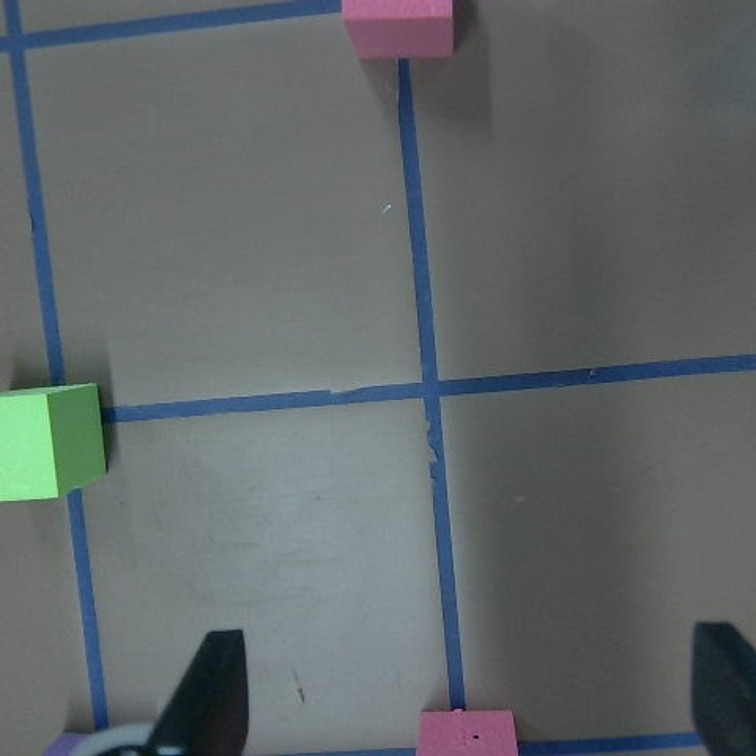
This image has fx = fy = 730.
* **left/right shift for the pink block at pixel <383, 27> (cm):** left by 2.8
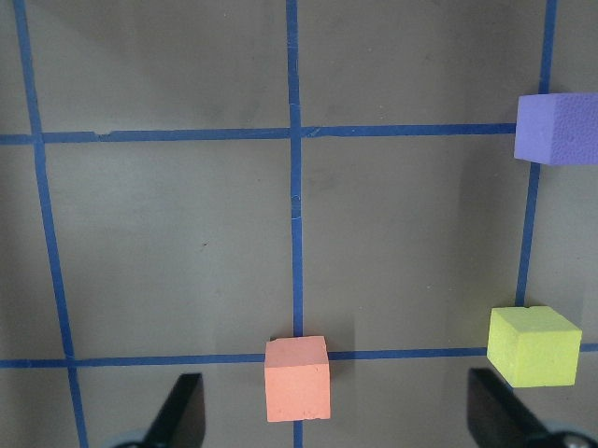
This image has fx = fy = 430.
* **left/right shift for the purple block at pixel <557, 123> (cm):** right by 19.9
